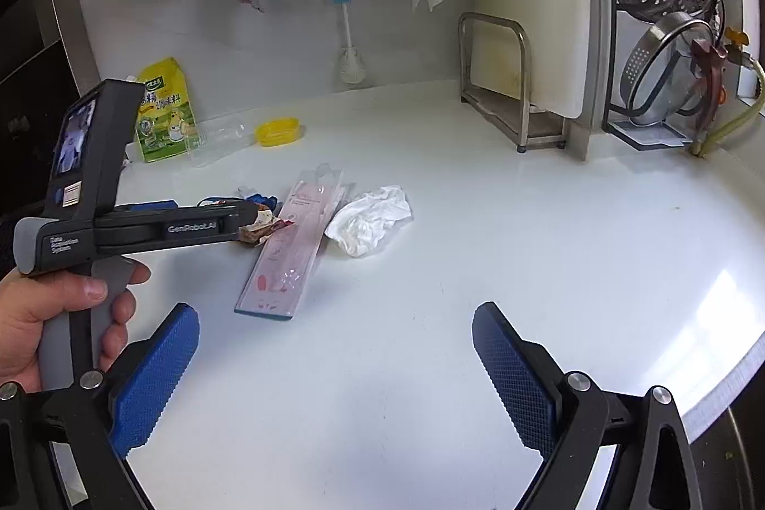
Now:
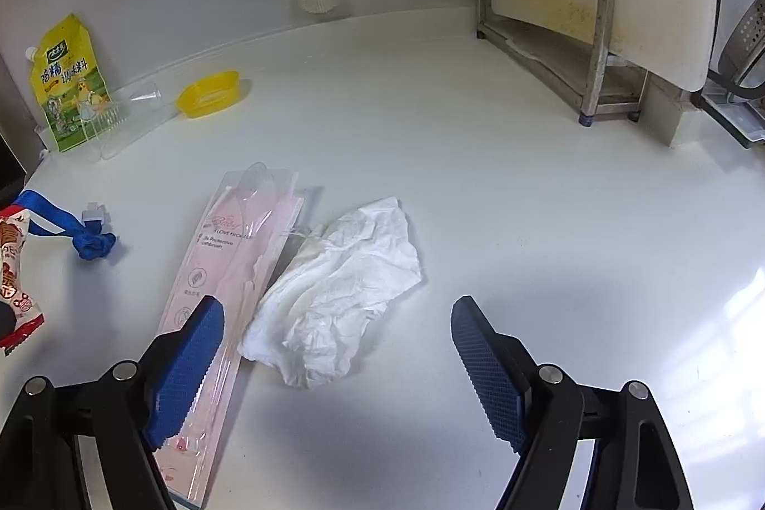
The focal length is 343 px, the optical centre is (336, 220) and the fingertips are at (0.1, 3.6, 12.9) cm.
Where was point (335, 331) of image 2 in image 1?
[370, 227]
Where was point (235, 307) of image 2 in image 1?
[314, 226]
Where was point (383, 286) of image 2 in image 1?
[392, 214]
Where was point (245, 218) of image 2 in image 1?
[318, 190]
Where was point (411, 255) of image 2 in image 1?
[406, 206]
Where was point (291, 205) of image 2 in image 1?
[338, 191]
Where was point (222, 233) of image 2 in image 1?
[302, 199]
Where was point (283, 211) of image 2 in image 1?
[337, 190]
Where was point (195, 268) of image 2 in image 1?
[289, 213]
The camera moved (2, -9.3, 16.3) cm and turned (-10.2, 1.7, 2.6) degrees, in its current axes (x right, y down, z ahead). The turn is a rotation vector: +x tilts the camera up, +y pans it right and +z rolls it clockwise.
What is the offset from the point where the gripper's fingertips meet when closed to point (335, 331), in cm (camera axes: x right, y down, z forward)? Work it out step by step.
Match in image 1: (370, 227)
Lens distortion: small
Without the rotation = (370, 227) rotated by (10.2, -1.7, -2.6) degrees = (359, 164)
Parallax in y = 164 − 331 = -167 px
Pixels from centre = 164 − 220 = -56 px
Depth = (focal length × move down − pixels from centre × move ahead) ÷ parallax = (343 × (-9.3) − (-56) × 16.3) ÷ (-167) = (-3189.9 − (-912.8)) ÷ (-167) = -2277.1 ÷ (-167) = 13.6 cm
Right of the camera ≈ -0.1 cm
Down from the camera ≈ 4.6 cm
Offset = (right, down, depth) − fingertips = (-0.1, 4.6, 13.6) − (0.1, 3.6, 12.9) = (-0.2, 1.0, 0.7) cm
Between the fingers? maybe
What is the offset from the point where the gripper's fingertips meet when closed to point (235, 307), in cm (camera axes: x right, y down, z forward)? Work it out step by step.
Match in image 1: (314, 226)
Lens distortion: small
Without the rotation = (314, 226) rotated by (10.2, -1.7, -2.6) degrees = (302, 166)
Parallax in y = 166 − 307 = -141 px
Pixels from centre = 166 − 220 = -54 px
Depth = (focal length × move down − pixels from centre × move ahead) ÷ parallax = (343 × (-9.3) − (-54) × 16.3) ÷ (-141) = (-3189.9 − (-880.2)) ÷ (-141) = -2309.7 ÷ (-141) = 16.4 cm
Right of the camera ≈ -5.1 cm
Down from the camera ≈ 4.4 cm
Offset = (right, down, depth) − fingertips = (-5.1, 4.4, 16.4) − (0.1, 3.6, 12.9) = (-5.2, 0.8, 3.5) cm
Between the fingers? no
